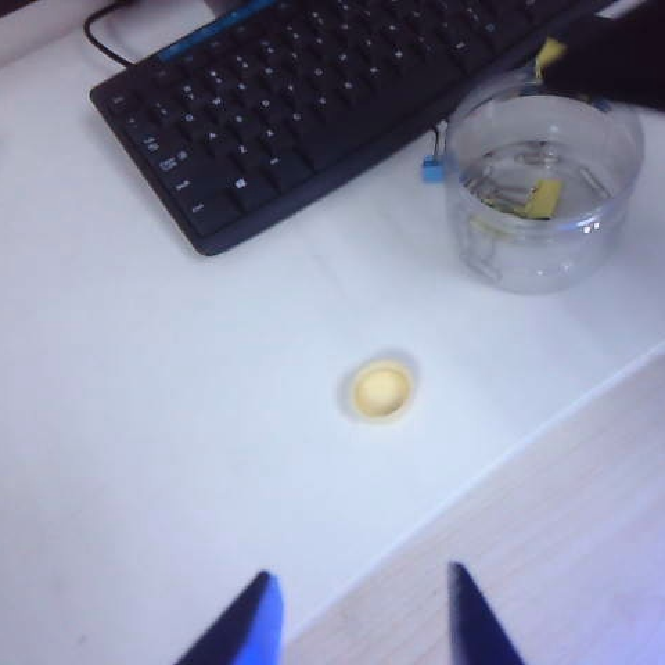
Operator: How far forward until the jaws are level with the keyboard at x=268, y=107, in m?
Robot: That'd be 0.342 metres.
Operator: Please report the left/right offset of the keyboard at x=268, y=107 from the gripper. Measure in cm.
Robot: 9.1 centimetres to the left, approximately.
